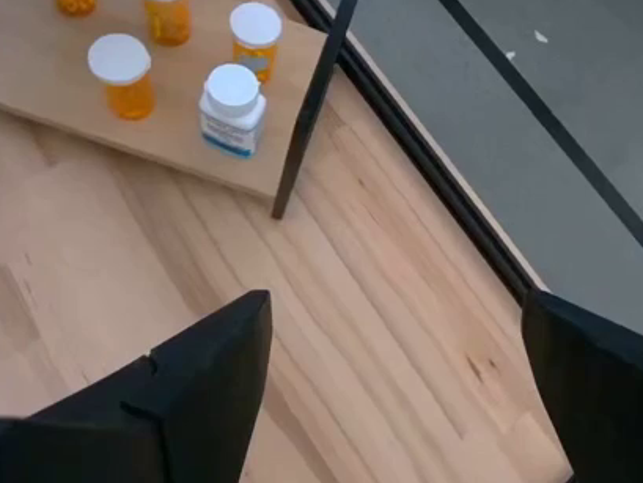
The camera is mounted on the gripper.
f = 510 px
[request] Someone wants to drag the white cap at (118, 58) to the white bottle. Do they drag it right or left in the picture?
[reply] right
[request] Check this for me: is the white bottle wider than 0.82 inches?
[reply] yes
